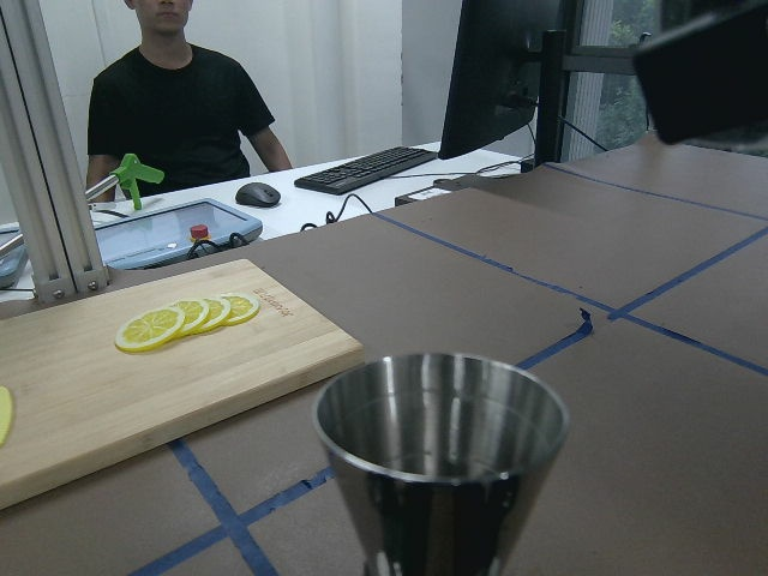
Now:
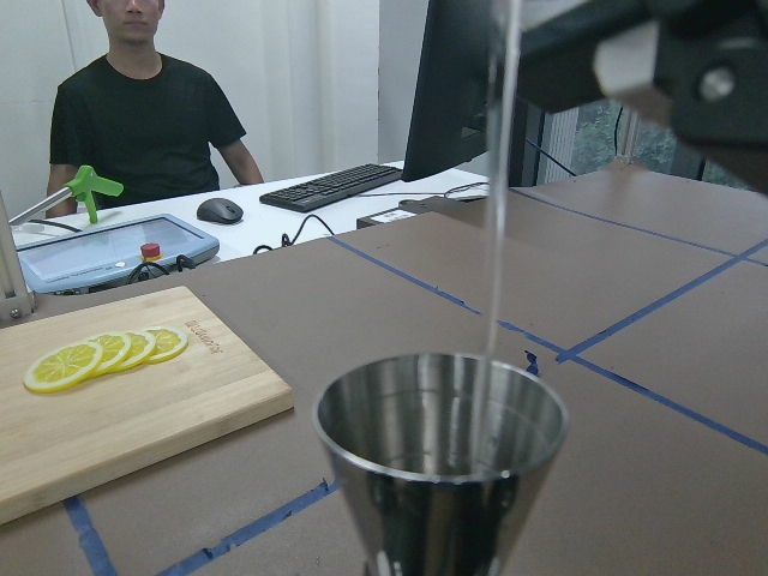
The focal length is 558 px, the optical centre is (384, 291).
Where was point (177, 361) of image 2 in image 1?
[252, 323]
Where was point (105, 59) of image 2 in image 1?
[137, 51]
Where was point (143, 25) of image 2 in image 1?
[174, 16]
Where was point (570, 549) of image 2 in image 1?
[640, 478]
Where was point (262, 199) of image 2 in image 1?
[296, 183]
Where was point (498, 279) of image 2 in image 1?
[543, 247]
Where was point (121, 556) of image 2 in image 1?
[229, 487]
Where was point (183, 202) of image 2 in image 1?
[221, 187]
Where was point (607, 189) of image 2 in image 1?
[641, 162]
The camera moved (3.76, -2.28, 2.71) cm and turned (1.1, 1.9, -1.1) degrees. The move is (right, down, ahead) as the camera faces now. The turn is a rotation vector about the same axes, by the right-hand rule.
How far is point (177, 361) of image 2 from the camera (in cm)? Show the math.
Same point in image 1: (252, 323)
Lens distortion: small
Without the rotation = (252, 323) rotated by (-1.1, -1.9, 1.1) degrees = (231, 331)
Shift in x = 231 - 177 = 54 px
Pixels from centre = 231 - 384 = -153 px
Depth = (focal length · move right - pixels from centre · move ahead) / shift = (558 · 3.76 - (-153) · 2.71) / 54 = (2098.08 - (-414.63)) / 54 = 2512.71 / 54 = 46.5 cm
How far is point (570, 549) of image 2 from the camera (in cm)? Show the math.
Same point in image 1: (640, 478)
Lens distortion: small
Without the rotation = (640, 478) rotated by (-1.1, -1.9, 1.1) degrees = (616, 492)
Shift in y = 492 - 549 = -57 px
Pixels from centre = 492 - 291 = 201 px
Depth = (focal length · move down - pixels from centre · move ahead) / shift = (558 · (-2.28) - 201 · 2.71) / (-57) = (-1272.24 - 544.71) / (-57) = -1816.95 / (-57) = 31.9 cm
